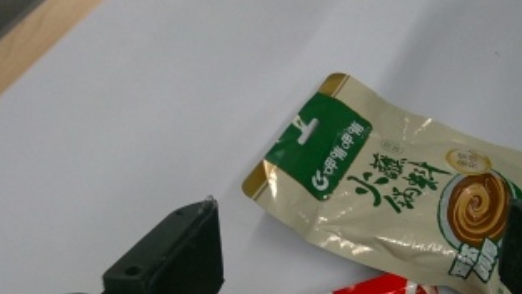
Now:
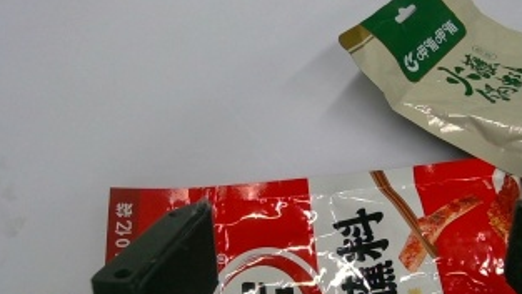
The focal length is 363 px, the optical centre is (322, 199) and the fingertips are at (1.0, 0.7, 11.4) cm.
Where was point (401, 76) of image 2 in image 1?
[311, 200]
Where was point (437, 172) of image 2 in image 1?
[356, 292]
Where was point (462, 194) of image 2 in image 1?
out of view
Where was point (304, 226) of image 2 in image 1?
out of view
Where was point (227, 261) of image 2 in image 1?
out of view
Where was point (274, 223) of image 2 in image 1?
out of view
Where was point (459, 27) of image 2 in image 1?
[364, 125]
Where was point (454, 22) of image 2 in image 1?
[359, 122]
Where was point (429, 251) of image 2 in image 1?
out of view
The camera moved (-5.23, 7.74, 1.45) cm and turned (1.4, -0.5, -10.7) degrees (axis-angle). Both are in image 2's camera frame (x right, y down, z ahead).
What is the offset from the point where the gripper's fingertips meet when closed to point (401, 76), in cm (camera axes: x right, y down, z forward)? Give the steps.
Match in image 1: (311, 200)
Lens distortion: small
Corrected for the turn = (311, 200) rotated by (-1.4, 0.5, 10.7) degrees = (313, 207)
Parallax in y = 207 - 76 = 131 px
Pixels from centre = 207 - 199 = 8 px
Depth = (focal length × move down - pixels from centre × move ahead) / parallax = (363 × 7.74 - 8 × 1.45) / 131 = (2809.62 - 11.6) / 131 = 2798.02 / 131 = 21.4 cm
Right of the camera = (x - centre x) × depth / focal length = (401 - 322) × 21.4 / 363 = 4.7 cm
Down from the camera = (y - centre y) × depth / focal length = (76 - 199) × 21.4 / 363 = -7.3 cm
Offset = (right, down, depth) - fingertips = (4.7, -7.3, 21.4) - (1.0, 0.7, 11.4) = (3.7, -8.0, 10.0) cm
Between the fingers? no
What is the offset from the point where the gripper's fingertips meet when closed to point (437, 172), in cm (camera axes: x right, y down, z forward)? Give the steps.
Match in image 1: (356, 292)
Lens distortion: small
Corrected for the turn = (356, 292) rotated by (-1.4, 0.5, 10.7) degrees = (341, 307)
Parallax in y = 307 - 172 = 135 px
Pixels from centre = 307 - 199 = 108 px
Depth = (focal length × move down - pixels from centre × move ahead) / parallax = (363 × 7.74 - 108 × 1.45) / 135 = (2809.62 - 156.6) / 135 = 2653.02 / 135 = 19.7 cm
Right of the camera = (x - centre x) × depth / focal length = (437 - 322) × 19.7 / 363 = 6.2 cm
Down from the camera = (y - centre y) × depth / focal length = (172 - 199) × 19.7 / 363 = -1.5 cm
Offset = (right, down, depth) - fingertips = (6.2, -1.5, 19.7) - (1.0, 0.7, 11.4) = (5.2, -2.2, 8.3) cm
Between the fingers? no
